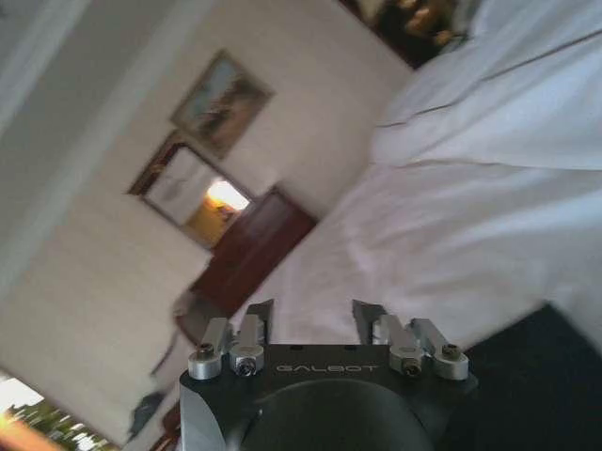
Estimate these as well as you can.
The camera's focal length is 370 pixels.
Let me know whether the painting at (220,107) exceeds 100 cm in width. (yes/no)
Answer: no
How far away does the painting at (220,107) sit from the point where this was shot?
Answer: 133.4 in
